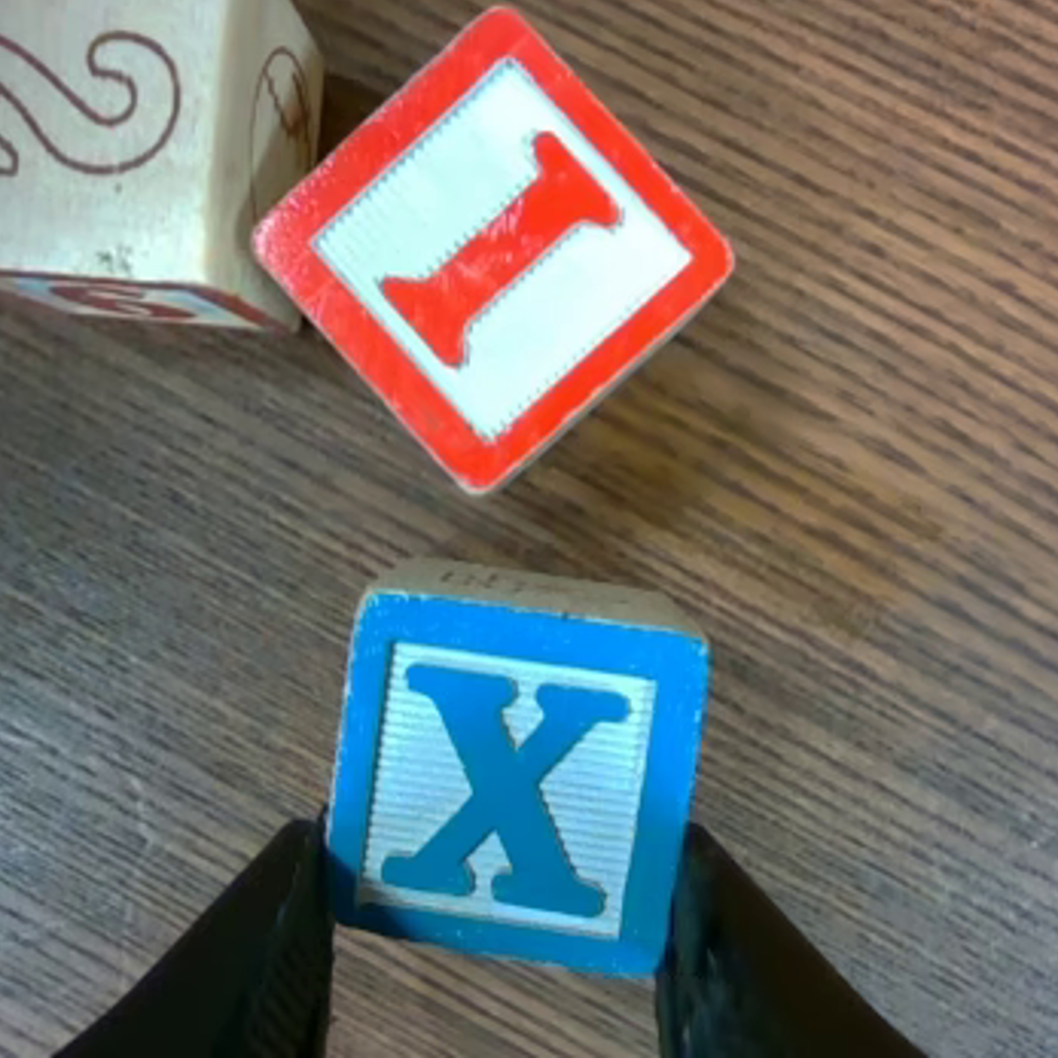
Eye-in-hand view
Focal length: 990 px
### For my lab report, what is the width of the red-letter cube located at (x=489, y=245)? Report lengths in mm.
Roughly 29 mm.

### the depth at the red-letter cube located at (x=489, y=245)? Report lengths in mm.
Roughly 81 mm.

